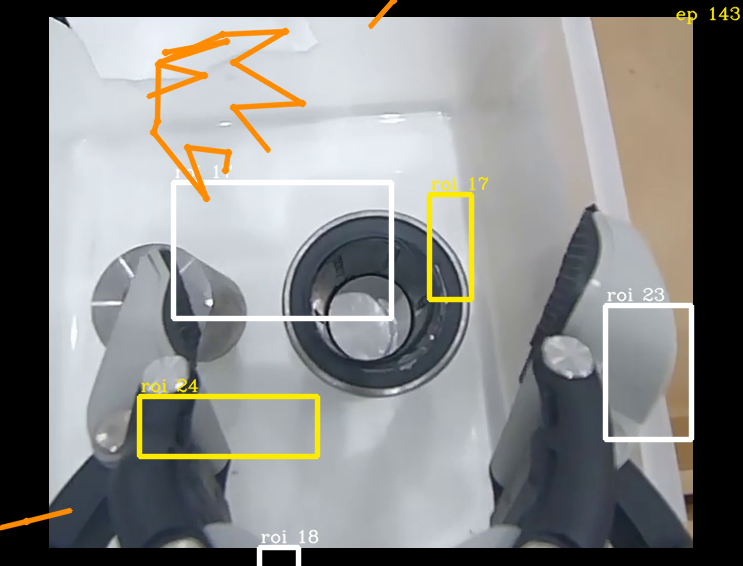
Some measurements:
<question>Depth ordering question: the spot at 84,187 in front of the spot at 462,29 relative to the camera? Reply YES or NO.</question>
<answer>NO</answer>
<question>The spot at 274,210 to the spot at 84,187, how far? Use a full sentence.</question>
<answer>The real-world distance between the spot at 274,210 and the spot at 84,187 is approximately 3.3 inches.</answer>
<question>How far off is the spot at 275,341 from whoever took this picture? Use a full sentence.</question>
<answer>Relative to the camera, the spot at 275,341 sits at a depth of 8.1 inches.</answer>
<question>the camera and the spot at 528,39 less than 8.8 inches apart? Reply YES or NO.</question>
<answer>YES</answer>
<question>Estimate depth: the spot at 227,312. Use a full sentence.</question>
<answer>In camera coordinates, the spot at 227,312 has a depth of 7.2 inches.</answer>
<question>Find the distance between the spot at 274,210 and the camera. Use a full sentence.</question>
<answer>The range from the camera to the spot at 274,210 is 8.4 inches.</answer>
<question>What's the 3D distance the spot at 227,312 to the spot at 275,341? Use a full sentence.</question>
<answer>The spot at 227,312 and the spot at 275,341 are 1.1 inches apart.</answer>
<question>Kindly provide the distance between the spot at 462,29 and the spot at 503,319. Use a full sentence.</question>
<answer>Going straight from the spot at 462,29 to the spot at 503,319 covers 4.3 inches.</answer>
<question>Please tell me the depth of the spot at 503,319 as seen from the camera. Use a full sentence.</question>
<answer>The spot at 503,319 sits 7.7 inches from the camera.</answer>
